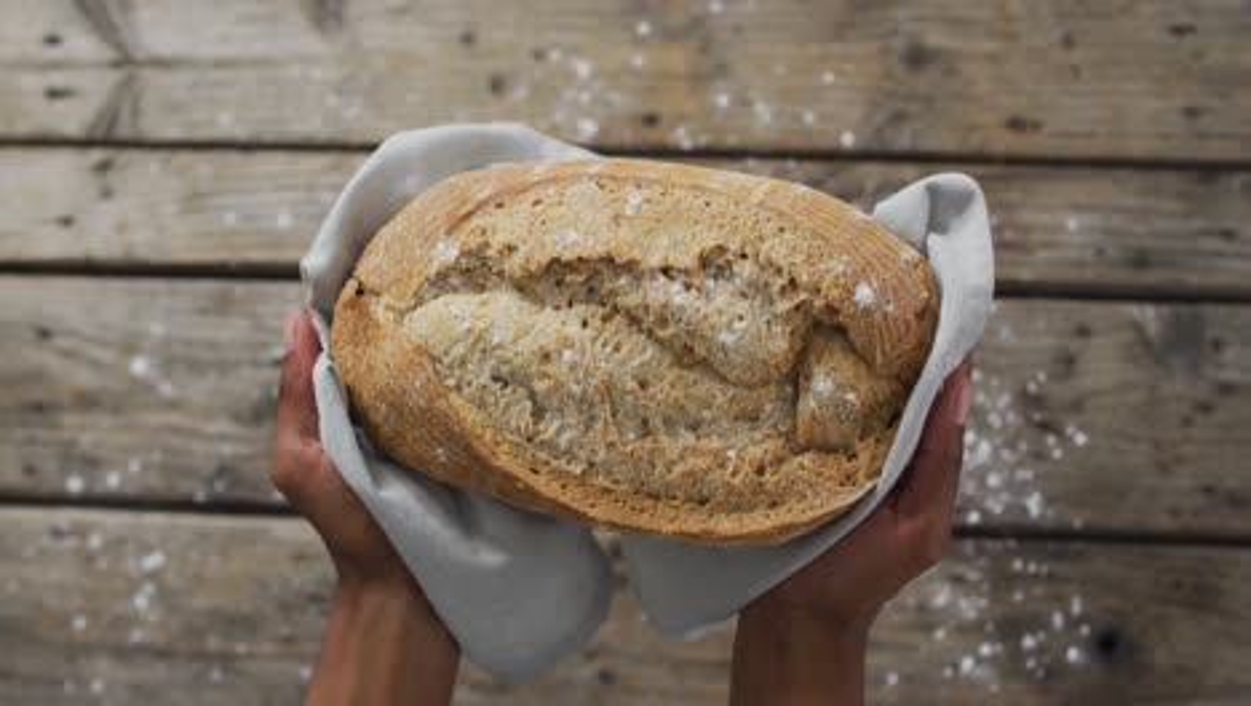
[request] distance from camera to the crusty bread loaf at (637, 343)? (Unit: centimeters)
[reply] Roughly 85.0 cm from the viewpoint.
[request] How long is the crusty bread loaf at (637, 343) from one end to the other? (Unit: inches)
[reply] Estimated 9.8 in.
